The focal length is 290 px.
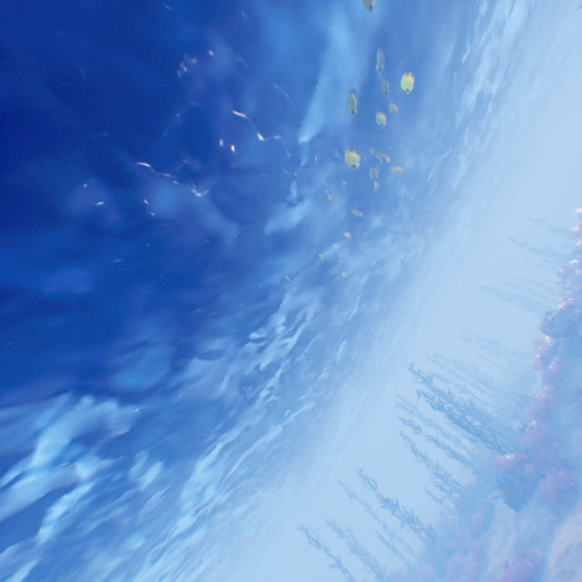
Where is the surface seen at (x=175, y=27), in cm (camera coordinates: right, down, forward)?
(-211, -482, 533)

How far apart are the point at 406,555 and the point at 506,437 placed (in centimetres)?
2016

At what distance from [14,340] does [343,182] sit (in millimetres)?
11025

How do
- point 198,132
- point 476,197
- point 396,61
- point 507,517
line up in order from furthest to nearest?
point 476,197, point 507,517, point 396,61, point 198,132

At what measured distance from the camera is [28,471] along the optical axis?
7.58 meters

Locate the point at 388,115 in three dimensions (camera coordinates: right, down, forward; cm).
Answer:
(395, -707, 1175)

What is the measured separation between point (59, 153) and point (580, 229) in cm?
2831

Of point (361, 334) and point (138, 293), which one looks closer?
point (138, 293)

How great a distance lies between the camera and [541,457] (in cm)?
1377

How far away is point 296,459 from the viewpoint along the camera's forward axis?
96.9 feet

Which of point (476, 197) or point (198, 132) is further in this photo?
point (476, 197)

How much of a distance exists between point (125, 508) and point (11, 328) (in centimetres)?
1000

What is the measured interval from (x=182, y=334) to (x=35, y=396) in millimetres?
3672

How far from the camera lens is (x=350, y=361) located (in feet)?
86.6

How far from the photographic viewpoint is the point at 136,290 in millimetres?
7328

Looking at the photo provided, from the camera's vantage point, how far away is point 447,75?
13.7 meters

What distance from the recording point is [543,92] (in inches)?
1208

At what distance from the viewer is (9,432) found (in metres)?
6.71

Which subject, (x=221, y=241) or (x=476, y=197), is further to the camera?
(x=476, y=197)

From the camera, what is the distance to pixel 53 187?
5.16m

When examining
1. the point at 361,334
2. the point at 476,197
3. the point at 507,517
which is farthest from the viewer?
the point at 476,197

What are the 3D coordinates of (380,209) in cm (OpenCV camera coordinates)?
(476, -432, 1546)

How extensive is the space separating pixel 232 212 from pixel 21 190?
451 centimetres
